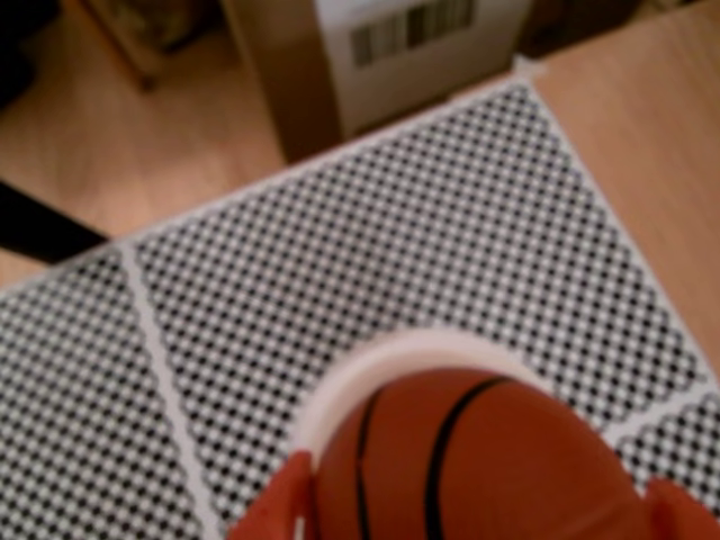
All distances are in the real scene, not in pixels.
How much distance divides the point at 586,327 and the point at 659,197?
3.70 inches

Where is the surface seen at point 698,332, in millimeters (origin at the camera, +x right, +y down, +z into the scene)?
(188, 31, 214)

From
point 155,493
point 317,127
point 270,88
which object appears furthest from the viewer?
point 317,127

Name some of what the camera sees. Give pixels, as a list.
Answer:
- cup (384, 360)

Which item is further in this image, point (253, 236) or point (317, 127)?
point (317, 127)

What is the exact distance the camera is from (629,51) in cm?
25.3

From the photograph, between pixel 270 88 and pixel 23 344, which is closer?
pixel 23 344

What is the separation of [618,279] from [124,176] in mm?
855

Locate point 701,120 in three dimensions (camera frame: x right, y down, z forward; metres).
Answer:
(0.215, -0.097, 0.240)

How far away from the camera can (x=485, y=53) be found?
411 millimetres

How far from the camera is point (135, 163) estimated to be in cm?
78.7

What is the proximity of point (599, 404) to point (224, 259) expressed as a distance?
8.82 inches

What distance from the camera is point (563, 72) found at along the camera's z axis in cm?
25.1

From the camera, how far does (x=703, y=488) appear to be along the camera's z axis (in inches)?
7.57

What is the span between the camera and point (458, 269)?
22.5 centimetres

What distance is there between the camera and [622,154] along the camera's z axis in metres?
0.238

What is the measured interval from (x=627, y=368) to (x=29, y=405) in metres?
0.336

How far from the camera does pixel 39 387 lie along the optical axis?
0.227m
